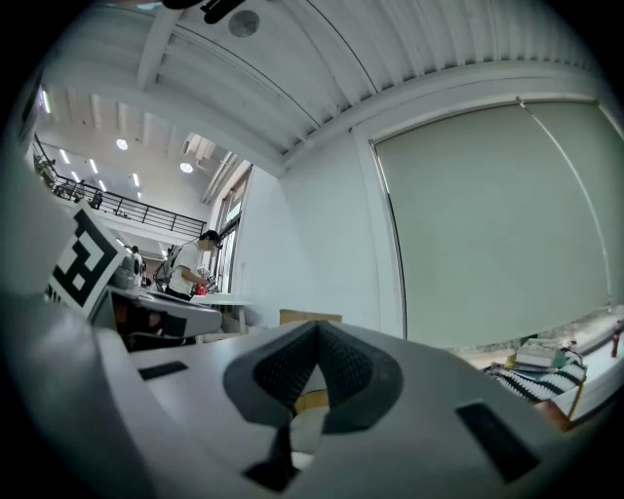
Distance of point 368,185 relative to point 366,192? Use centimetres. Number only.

5.8

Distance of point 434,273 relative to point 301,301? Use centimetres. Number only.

100.7

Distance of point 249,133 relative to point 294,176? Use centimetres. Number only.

80.3

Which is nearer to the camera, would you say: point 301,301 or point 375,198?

point 375,198

